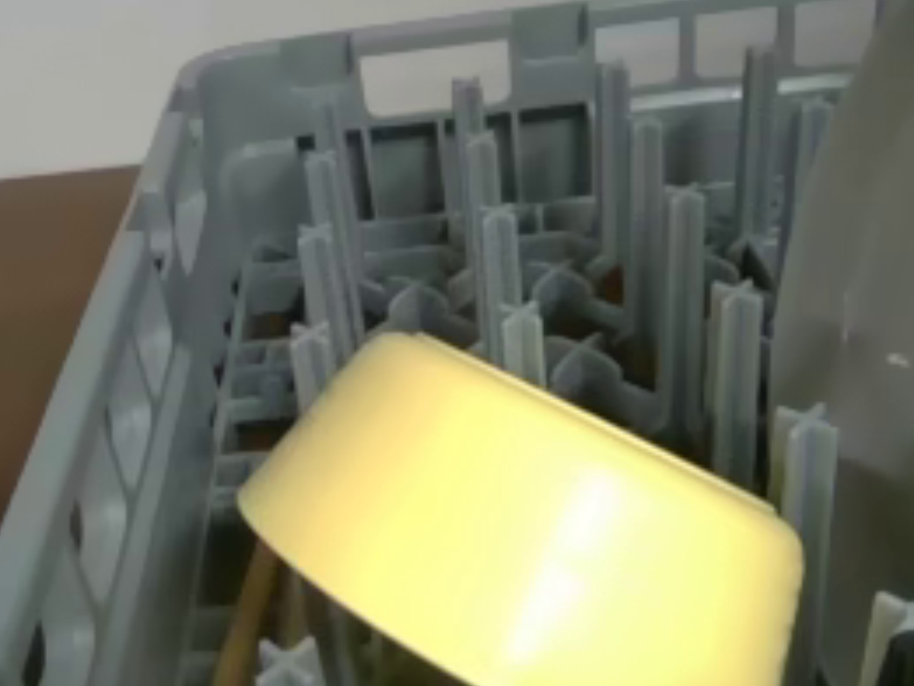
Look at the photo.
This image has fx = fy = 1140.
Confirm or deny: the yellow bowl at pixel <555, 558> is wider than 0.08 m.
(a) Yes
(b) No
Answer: (b)
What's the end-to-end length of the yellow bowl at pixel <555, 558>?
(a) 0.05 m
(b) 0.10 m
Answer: (b)
